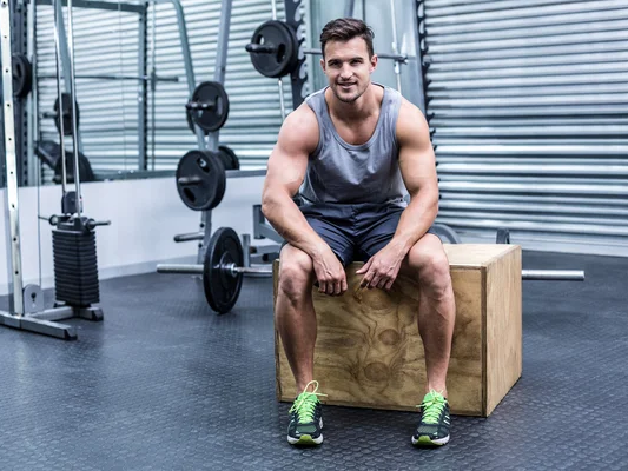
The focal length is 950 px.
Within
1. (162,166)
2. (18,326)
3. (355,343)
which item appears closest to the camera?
(355,343)

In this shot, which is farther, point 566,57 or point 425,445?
point 566,57

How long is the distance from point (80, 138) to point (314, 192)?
2.74m

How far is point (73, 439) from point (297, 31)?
9.16 ft

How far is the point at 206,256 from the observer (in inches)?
154

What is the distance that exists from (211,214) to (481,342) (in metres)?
2.92

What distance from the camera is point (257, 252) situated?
5.13 meters

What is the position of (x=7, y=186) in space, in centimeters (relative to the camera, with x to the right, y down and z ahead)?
(-121, -19, 376)

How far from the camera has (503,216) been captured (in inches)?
226

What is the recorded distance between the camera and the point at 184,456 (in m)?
2.27

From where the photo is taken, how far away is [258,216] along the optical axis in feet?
16.7

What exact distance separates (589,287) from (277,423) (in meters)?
2.29

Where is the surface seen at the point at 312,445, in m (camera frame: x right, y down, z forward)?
(0.00, 0.51, 2.31)

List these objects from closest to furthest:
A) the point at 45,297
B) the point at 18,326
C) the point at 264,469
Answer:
the point at 264,469, the point at 18,326, the point at 45,297

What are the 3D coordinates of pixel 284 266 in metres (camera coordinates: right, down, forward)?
(-0.08, 0.08, 2.44)

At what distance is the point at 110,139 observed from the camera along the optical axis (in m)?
5.15

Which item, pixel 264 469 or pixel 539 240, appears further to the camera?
pixel 539 240

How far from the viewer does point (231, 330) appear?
3.71 m

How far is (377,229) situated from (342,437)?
58 cm

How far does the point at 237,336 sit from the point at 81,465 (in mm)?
1405

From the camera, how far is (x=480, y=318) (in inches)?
97.8

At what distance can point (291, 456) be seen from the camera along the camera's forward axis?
2243 mm
